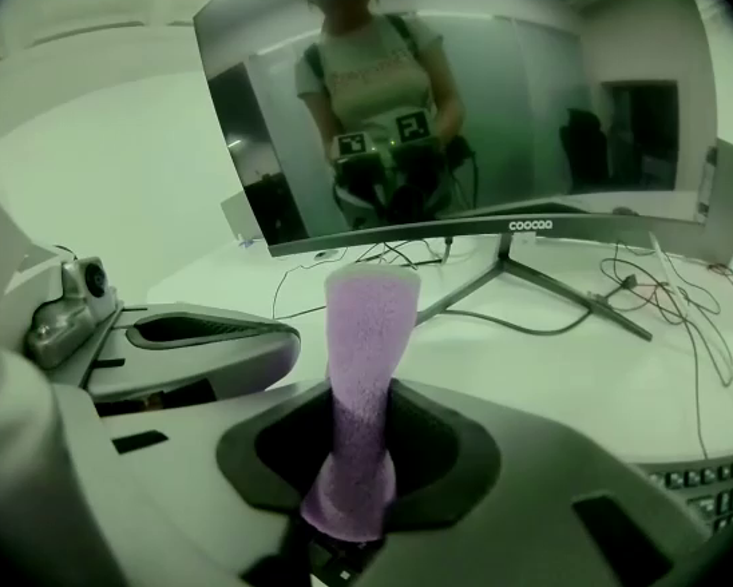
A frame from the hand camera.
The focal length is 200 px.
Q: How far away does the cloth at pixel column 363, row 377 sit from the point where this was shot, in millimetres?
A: 95
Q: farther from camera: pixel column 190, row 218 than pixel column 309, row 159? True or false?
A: True
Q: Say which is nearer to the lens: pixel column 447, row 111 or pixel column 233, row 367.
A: pixel column 233, row 367
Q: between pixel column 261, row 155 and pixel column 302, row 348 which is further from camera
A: pixel column 302, row 348
